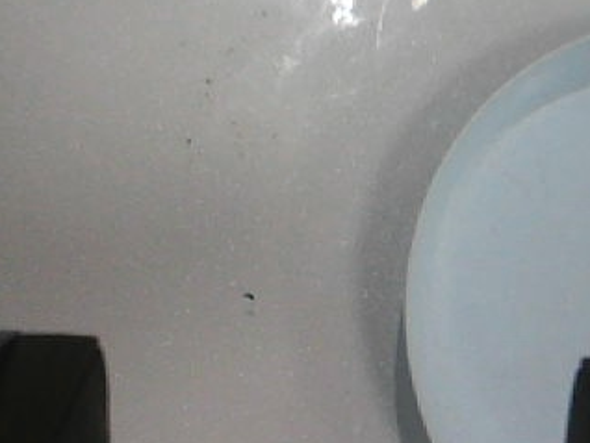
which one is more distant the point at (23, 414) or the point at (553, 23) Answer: the point at (553, 23)
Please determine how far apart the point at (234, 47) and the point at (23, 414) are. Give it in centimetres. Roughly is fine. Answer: 22 centimetres
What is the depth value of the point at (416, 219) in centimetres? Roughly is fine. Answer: 28 centimetres
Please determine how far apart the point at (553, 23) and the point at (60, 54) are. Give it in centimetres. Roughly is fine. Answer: 16 centimetres
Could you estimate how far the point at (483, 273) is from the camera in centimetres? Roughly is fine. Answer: 28 centimetres
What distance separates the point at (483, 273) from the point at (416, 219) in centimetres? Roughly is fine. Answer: 3 centimetres
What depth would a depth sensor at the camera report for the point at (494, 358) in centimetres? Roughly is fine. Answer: 27 centimetres
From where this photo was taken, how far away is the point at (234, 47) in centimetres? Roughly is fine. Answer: 30 centimetres
